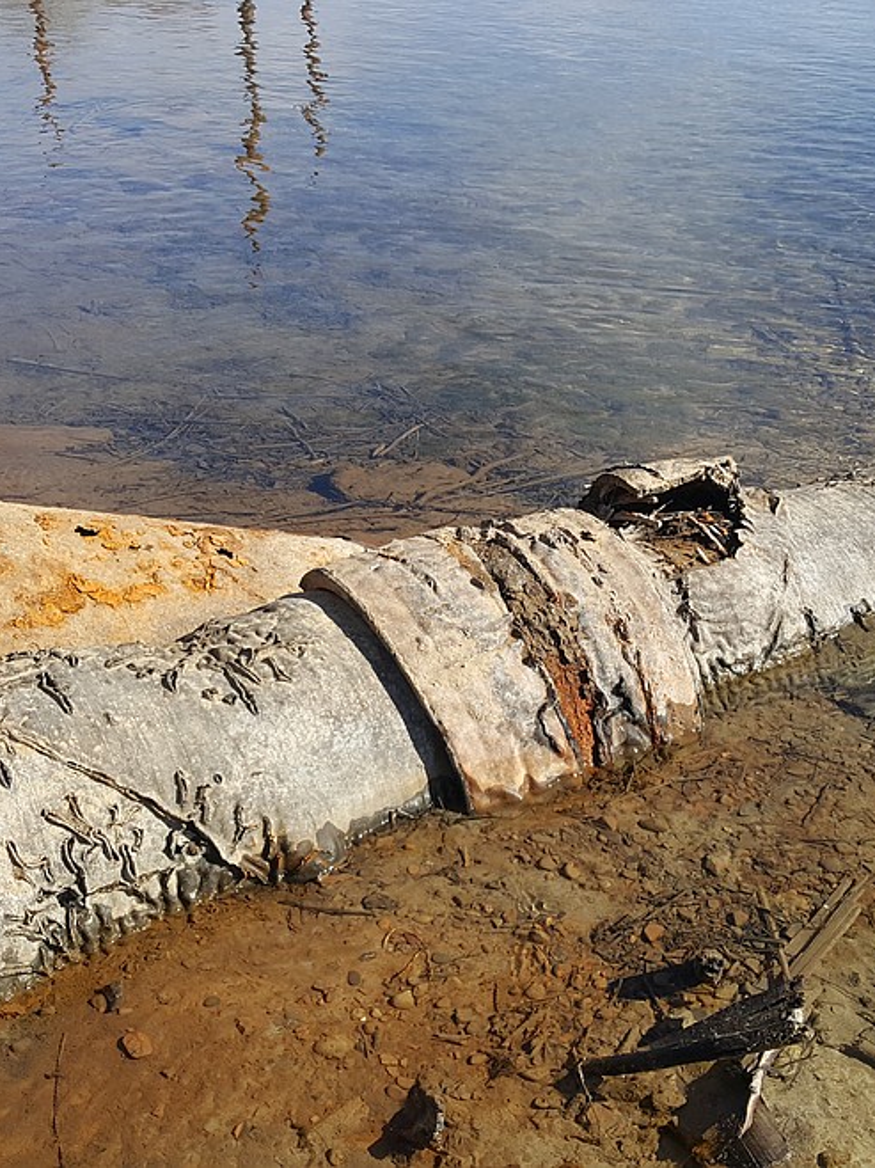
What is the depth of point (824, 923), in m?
3.861
